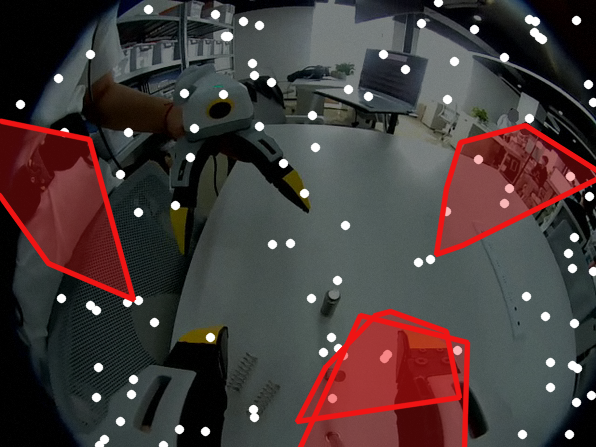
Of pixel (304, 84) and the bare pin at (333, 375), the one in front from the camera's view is the bare pin at (333, 375).
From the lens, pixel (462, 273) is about 11 inches away.
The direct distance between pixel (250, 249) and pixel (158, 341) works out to 8 inches.
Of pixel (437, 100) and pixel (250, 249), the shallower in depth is pixel (250, 249).
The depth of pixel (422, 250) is 12 inches.
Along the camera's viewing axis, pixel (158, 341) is 8 inches out.
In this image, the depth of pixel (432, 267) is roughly 11 inches.
